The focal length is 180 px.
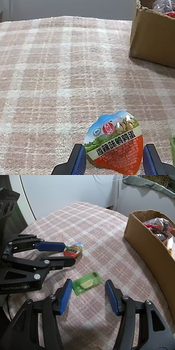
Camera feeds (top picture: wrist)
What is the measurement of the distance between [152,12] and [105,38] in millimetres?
85

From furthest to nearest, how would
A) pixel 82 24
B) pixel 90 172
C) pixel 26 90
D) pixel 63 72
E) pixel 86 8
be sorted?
pixel 86 8
pixel 82 24
pixel 63 72
pixel 26 90
pixel 90 172

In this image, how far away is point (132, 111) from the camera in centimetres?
15.8

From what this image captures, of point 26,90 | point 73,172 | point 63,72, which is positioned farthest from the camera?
point 63,72

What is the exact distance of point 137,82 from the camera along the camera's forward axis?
0.185m

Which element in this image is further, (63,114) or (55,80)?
(55,80)

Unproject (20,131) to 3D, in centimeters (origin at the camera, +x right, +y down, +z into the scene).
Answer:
(-5.4, 3.3, 13.7)

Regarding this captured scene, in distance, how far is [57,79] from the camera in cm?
18.0

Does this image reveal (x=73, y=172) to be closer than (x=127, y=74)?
Yes

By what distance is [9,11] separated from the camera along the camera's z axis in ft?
2.065

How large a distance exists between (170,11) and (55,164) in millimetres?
204

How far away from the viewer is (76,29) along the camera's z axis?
0.822ft

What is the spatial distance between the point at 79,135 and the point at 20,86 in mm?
77

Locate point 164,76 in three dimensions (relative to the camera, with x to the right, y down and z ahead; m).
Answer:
(0.087, -0.014, 0.196)

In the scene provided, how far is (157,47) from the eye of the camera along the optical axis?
19.1 cm

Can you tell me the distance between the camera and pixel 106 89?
0.175m

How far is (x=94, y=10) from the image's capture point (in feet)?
2.210

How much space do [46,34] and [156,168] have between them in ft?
0.694

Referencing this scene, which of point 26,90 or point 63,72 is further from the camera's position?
point 63,72

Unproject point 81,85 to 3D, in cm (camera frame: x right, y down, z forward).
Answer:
(-0.5, -0.2, 17.7)

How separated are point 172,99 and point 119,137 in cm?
8.6

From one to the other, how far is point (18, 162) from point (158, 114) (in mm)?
125

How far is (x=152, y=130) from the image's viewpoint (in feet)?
0.474
